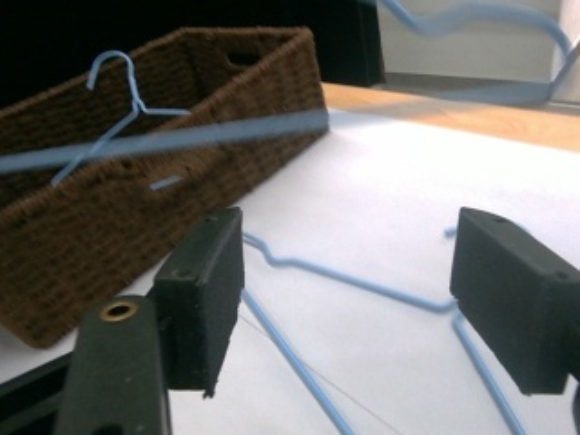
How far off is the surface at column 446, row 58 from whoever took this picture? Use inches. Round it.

68 in.

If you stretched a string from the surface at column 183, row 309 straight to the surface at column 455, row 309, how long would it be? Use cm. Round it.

23 cm.

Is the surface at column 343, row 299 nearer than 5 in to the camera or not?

No.

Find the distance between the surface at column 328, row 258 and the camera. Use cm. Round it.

33 cm.

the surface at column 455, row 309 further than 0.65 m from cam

No.

